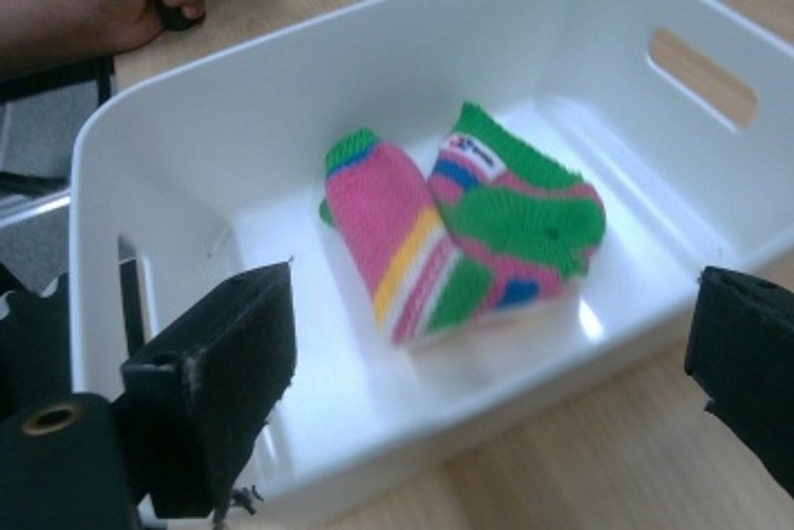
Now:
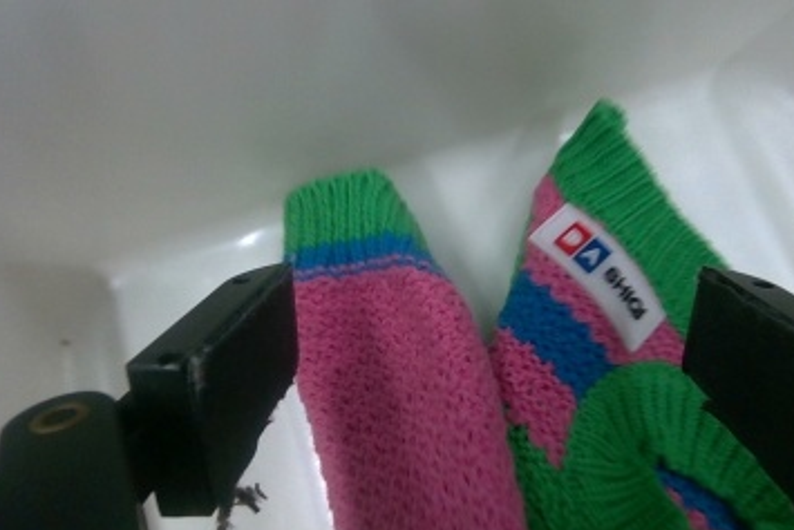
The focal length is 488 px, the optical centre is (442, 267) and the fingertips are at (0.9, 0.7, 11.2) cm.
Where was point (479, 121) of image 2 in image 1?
[418, 115]
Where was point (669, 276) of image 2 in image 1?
[506, 152]
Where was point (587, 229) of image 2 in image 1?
[465, 135]
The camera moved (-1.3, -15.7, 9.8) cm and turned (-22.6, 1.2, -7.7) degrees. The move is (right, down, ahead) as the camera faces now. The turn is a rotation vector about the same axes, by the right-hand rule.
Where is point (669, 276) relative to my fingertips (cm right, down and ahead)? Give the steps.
In image 1: (506, 152)
Lens distortion: small
With the camera's turn undone = (506, 152) rotated by (22.6, -1.2, 7.7) degrees = (539, -72)
Parallax in y = -72 − 276 = -348 px
Pixels from centre = -72 − 267 = -339 px
Depth = (focal length × move down − pixels from centre × move ahead) ÷ parallax = (488 × (-15.7) − (-339) × 9.8) ÷ (-348) = (-7661.6 − (-3322.2)) ÷ (-348) = -4339.4 ÷ (-348) = 12.5 cm
Right of the camera = (x − centre x) × depth ÷ focal length = (669 − 442) × 12.5 ÷ 488 = 5.8 cm
Down from the camera = (y − centre y) × depth ÷ focal length = (276 − 267) × 12.5 ÷ 488 = 0.2 cm
From the fingertips = (right, down, depth) − fingertips = (5.8, 0.2, 12.5) − (0.9, 0.7, 11.2) = (4.9, -0.5, 1.3) cm
Between the fingers? maybe
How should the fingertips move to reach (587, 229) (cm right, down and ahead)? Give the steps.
In image 1: (465, 135)
Lens distortion: small
With the camera's turn undone = (465, 135) rotated by (22.6, -1.2, 7.7) degrees = (495, -105)
Parallax in y = -105 − 229 = -334 px
Pixels from centre = -105 − 267 = -372 px
Depth = (focal length × move down − pixels from centre × move ahead) ÷ parallax = (488 × (-15.7) − (-372) × 9.8) ÷ (-334) = (-7661.6 − (-3645.6)) ÷ (-334) = -4016 ÷ (-334) = 12.0 cm
Right of the camera = (x − centre x) × depth ÷ focal length = (587 − 442) × 12.0 ÷ 488 = 3.6 cm
Down from the camera = (y − centre y) × depth ÷ focal length = (229 − 267) × 12.0 ÷ 488 = -0.9 cm
From the fingertips = (right, down, depth) − fingertips = (3.6, -0.9, 12.0) − (0.9, 0.7, 11.2) = (2.7, -1.6, 0.8) cm
Between the fingers? maybe
